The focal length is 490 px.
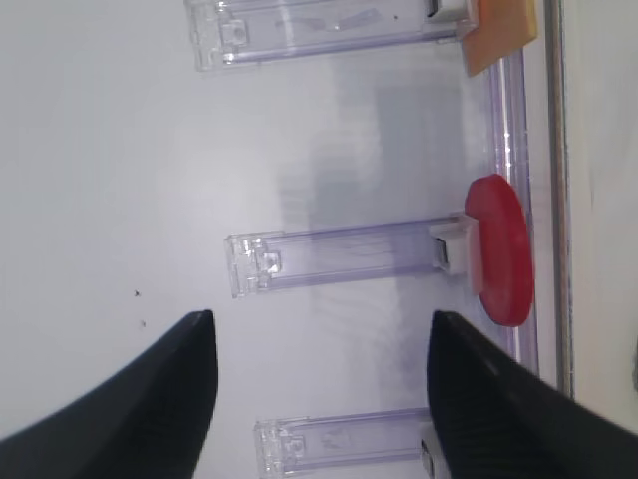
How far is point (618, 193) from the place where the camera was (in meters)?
0.301

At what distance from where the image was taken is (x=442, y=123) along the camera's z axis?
0.295 metres

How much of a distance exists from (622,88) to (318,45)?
0.181 meters

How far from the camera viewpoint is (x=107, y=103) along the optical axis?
0.294 meters

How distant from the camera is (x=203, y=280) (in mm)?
311

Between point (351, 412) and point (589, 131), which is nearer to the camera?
point (589, 131)

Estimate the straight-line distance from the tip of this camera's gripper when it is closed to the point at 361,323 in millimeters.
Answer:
200

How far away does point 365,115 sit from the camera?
0.966ft

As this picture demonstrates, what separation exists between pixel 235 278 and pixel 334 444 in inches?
5.11

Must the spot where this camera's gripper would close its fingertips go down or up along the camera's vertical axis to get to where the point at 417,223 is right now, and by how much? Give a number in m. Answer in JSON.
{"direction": "up", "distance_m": 0.025}

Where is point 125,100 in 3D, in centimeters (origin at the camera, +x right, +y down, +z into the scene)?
(-11.6, -7.0, 29.3)

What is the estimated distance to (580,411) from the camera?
0.247 ft

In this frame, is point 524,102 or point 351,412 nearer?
point 524,102

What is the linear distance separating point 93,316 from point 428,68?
0.259m

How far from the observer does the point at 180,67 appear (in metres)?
0.290

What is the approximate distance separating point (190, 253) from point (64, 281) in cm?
8.2

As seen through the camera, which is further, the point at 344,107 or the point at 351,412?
the point at 351,412

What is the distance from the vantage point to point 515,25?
0.211 m

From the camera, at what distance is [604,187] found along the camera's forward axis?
0.301 metres

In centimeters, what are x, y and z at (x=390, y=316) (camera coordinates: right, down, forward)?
(4.5, 6.4, 31.4)

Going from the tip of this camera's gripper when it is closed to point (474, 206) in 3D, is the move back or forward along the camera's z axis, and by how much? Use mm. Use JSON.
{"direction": "forward", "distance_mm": 141}

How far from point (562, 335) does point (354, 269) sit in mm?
139

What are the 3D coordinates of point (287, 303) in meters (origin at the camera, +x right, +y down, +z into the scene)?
(-0.021, 0.055, 0.313)

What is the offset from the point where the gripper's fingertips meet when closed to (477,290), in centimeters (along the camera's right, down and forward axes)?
(8.3, 1.1, 14.1)

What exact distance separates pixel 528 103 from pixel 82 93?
0.265 m
